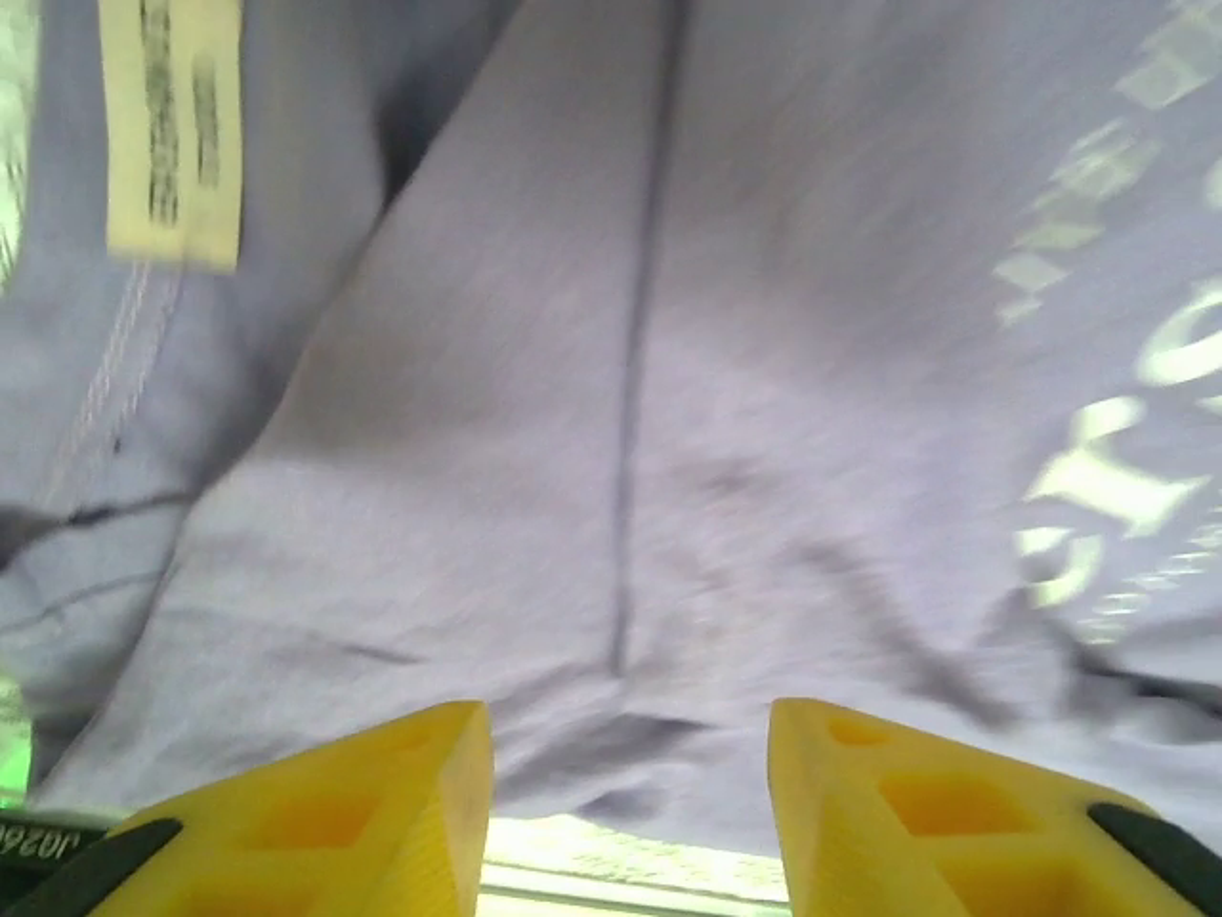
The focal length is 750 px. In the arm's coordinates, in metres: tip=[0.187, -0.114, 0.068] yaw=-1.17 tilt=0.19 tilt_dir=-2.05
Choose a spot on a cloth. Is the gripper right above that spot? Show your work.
Cloth: pixel (760, 316)
Going straight down, the gripper lands at: (590, 468)
Offset right in the picture ≈ 0.030 m
Offset up in the picture ≈ 0.030 m
Picture right, in the arm's axes = (cos(yaw), sin(yaw)) = (cos(-1.17), sin(-1.17)) = (0.390, -0.921)
Picture up, in the arm's axes = (-sin(yaw), cos(yaw)) = (0.921, 0.390)
Move = offset right × picture right + offset up × picture up = 0.030 × (0.390, -0.921) + 0.030 × (0.921, 0.390) = (0.039, -0.016) m
Goal = tip + move = (0.187, -0.114) + (0.039, -0.016) = (0.226, -0.130) m
Distance to move = √(0.039² + (-0.016)²) = 0.042 m
Lined up (within 0.02 m)? 0.042 ≥ 0.02, so no
